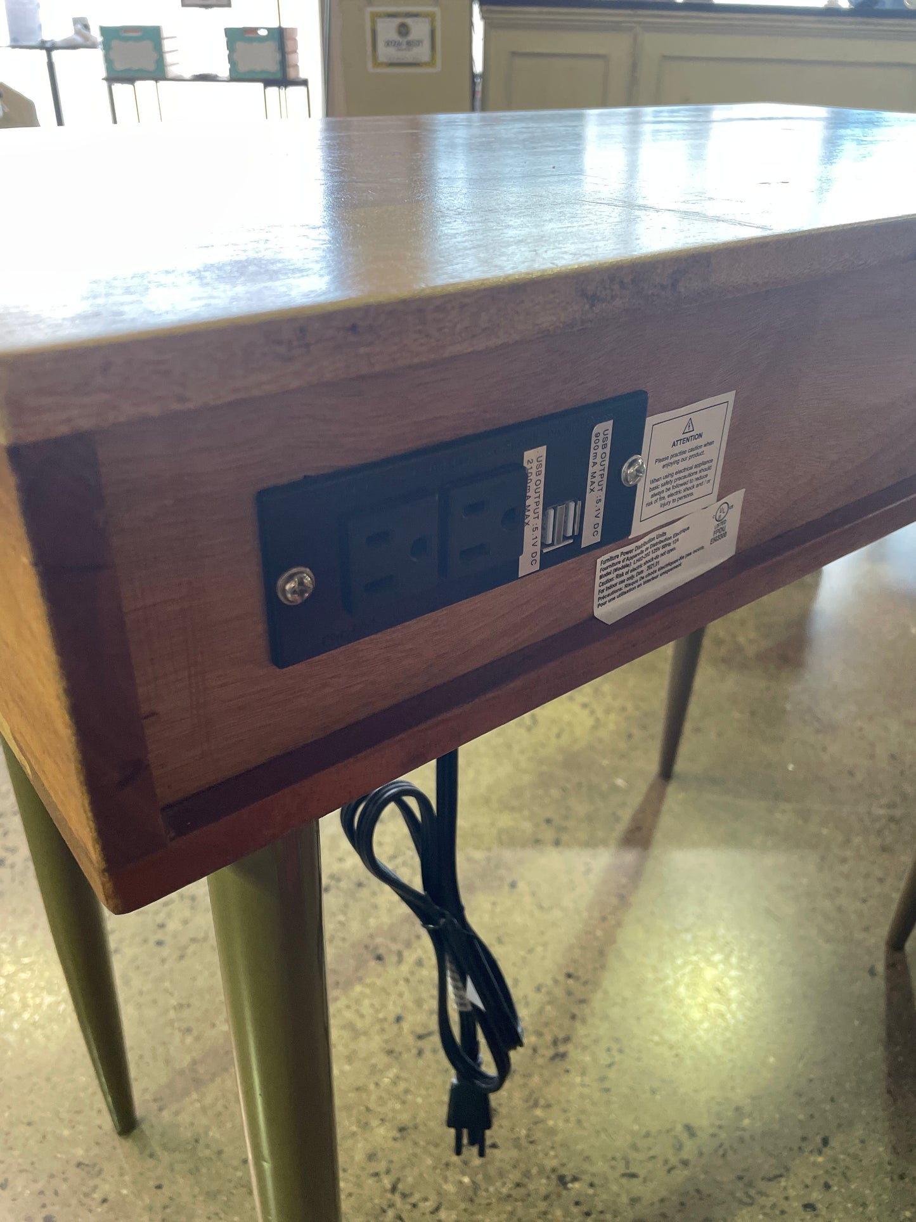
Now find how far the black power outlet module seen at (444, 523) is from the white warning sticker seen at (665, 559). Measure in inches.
approximately 4.3 inches

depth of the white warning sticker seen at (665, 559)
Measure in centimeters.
approximately 45.3 centimeters

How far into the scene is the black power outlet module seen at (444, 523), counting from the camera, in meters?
approximately 0.377 meters

